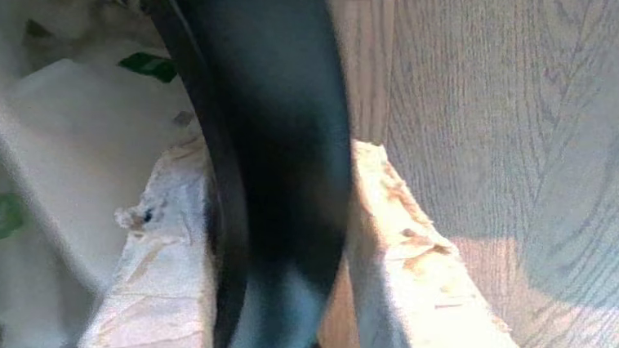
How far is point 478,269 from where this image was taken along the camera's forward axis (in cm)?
53.6

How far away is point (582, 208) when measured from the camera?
49.3 centimetres

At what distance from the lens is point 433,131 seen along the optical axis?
0.452 m

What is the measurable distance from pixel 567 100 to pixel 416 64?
0.119 meters

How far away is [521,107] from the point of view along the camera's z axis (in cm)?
43.9

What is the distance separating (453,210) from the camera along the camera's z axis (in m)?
0.497

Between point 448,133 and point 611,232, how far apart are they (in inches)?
7.18

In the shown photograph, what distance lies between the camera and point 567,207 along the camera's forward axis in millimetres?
492

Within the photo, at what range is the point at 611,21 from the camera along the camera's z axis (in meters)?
0.401

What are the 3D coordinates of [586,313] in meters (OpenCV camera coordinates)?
(0.272, 0.140, 0.565)

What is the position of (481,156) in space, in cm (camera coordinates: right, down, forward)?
(14.0, -1.4, 46.5)

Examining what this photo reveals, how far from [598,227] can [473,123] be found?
162 millimetres

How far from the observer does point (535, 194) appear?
485 millimetres

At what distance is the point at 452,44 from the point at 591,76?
106mm

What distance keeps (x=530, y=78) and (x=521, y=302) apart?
24.7 centimetres

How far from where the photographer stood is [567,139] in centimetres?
45.5

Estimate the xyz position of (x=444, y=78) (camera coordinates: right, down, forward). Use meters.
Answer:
(0.101, -0.073, 0.425)

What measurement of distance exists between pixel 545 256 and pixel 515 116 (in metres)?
0.158
